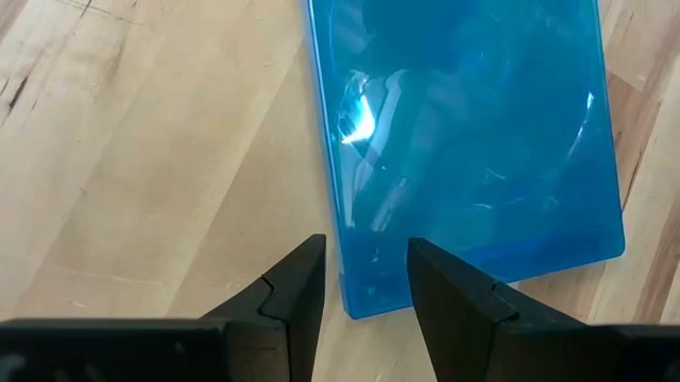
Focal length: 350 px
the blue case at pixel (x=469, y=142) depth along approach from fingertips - 4.9 centimeters
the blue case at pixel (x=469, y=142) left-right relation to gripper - right
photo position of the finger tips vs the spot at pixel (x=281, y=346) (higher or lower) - higher
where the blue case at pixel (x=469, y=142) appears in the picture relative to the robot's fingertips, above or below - above
